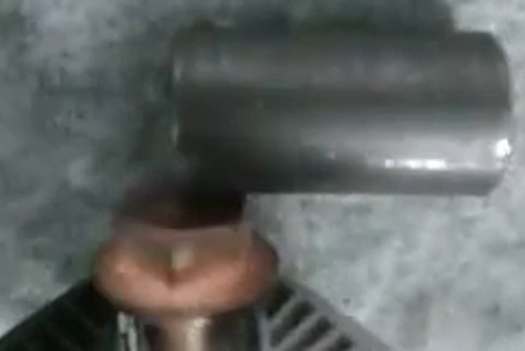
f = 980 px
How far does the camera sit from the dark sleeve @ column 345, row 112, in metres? That's 0.098 m.
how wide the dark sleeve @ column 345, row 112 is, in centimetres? About 1.8 cm, judging by the image.
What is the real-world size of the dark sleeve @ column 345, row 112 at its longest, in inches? I'd say 1.3 in.
